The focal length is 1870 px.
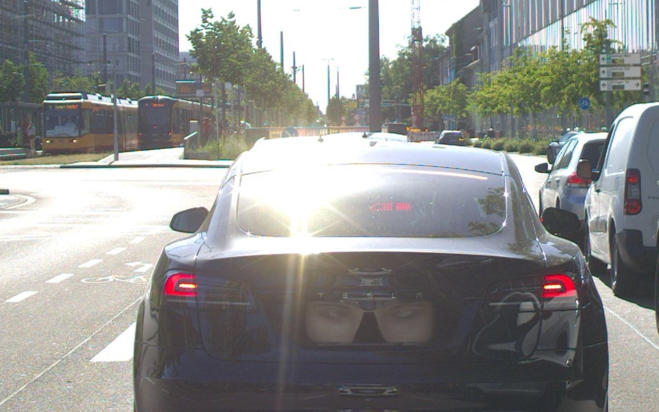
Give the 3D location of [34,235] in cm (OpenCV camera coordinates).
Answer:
(-393, 39, 2511)

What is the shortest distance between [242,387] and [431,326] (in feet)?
2.47

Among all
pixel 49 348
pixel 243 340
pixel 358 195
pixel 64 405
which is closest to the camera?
pixel 243 340

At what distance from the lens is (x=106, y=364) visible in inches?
478

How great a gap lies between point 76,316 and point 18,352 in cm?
236

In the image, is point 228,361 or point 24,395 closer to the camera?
point 228,361

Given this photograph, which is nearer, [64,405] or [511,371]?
[511,371]

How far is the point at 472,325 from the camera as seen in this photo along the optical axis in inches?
278

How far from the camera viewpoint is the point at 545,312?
23.3 feet

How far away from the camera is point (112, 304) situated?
15911 mm

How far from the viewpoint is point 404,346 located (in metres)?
7.14

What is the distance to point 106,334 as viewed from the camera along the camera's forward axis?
13919mm

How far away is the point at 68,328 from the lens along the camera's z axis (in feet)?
46.6

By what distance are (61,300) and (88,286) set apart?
142 cm

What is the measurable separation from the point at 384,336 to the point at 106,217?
74.2ft

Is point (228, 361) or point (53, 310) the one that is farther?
point (53, 310)

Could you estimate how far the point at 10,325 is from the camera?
564 inches

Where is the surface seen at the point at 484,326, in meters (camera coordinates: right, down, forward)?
(0.59, 0.45, 7.12)

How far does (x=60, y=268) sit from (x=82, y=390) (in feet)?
28.9

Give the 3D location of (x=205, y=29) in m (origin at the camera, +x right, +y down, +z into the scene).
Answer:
(-5.05, -7.11, 75.98)

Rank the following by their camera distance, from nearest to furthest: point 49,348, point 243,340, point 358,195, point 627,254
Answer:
point 243,340 → point 358,195 → point 49,348 → point 627,254

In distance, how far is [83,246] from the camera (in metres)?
23.3

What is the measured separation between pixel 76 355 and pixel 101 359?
0.36m
